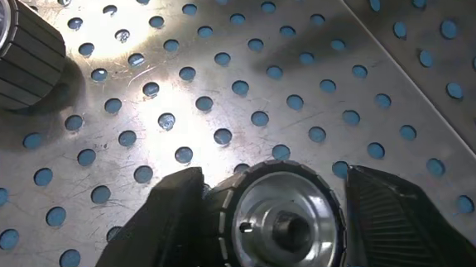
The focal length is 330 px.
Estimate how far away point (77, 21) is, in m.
0.13
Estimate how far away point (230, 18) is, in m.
0.13
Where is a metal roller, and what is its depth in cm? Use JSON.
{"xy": [285, 235], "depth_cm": 7.9}
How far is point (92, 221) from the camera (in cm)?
9.9
